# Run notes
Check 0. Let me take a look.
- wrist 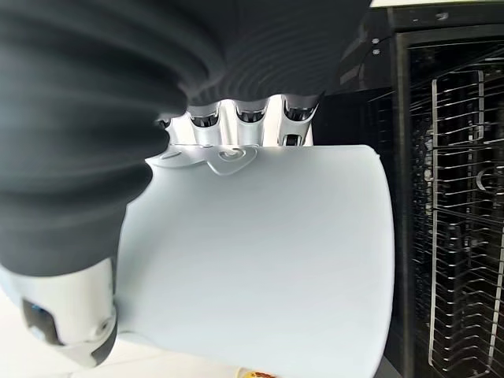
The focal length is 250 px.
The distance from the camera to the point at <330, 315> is 79 mm.
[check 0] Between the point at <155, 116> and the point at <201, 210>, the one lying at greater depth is the point at <201, 210>.
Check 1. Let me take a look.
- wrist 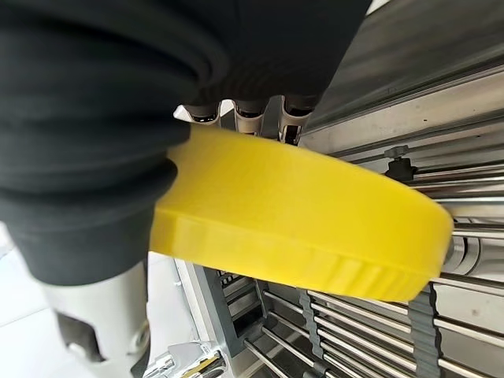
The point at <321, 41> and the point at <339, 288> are 88 mm apart.
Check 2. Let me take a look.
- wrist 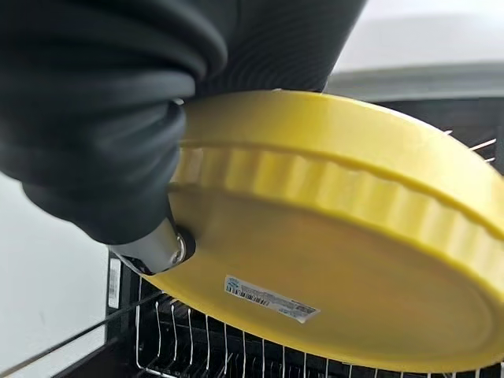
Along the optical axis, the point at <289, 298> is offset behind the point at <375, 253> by 71 mm.
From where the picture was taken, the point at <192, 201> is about 93 mm away.
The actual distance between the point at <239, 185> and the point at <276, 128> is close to 20 mm.
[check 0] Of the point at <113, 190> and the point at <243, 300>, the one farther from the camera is the point at <243, 300>.
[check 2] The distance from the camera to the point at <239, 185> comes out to 70 mm.
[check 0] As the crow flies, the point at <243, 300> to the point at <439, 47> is 284 mm.
